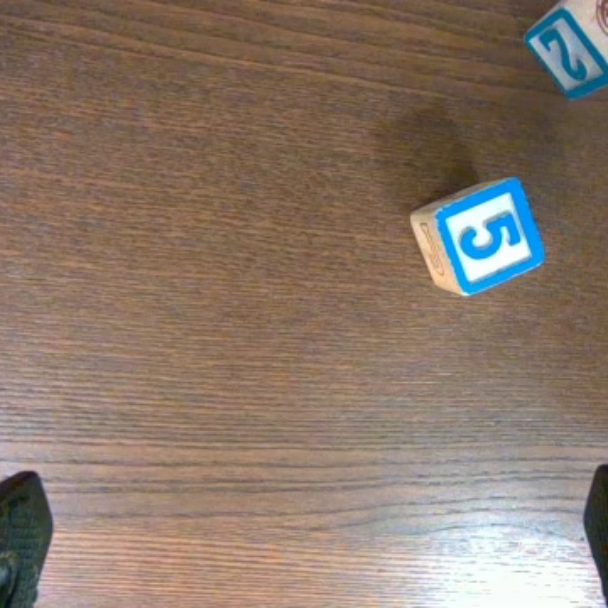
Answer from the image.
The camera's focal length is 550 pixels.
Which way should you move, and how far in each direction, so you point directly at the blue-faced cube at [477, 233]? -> Right by 50 mm, up by 16 mm
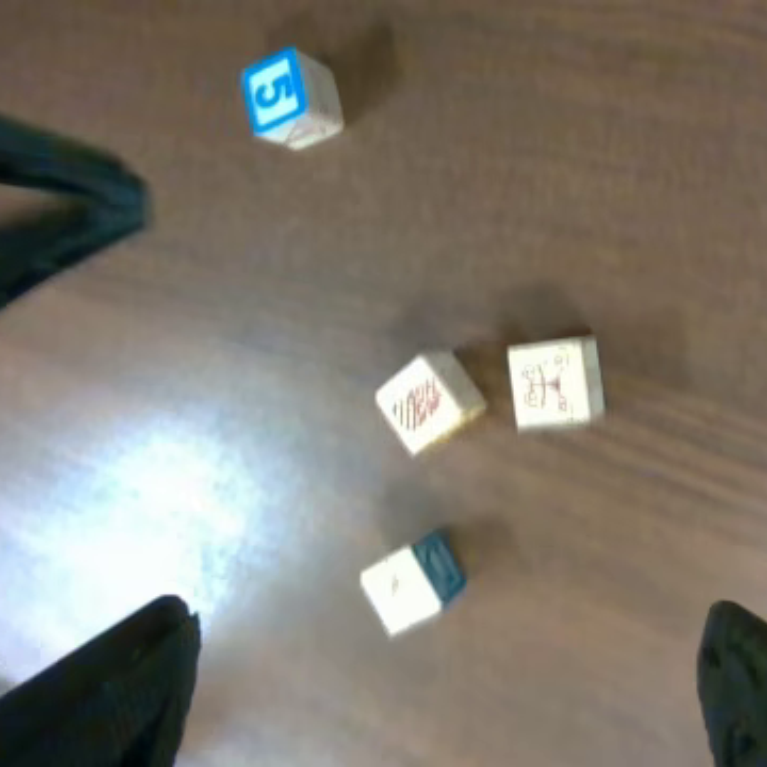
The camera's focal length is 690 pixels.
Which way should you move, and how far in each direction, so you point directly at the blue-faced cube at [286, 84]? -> Left by 70 mm, up by 64 mm
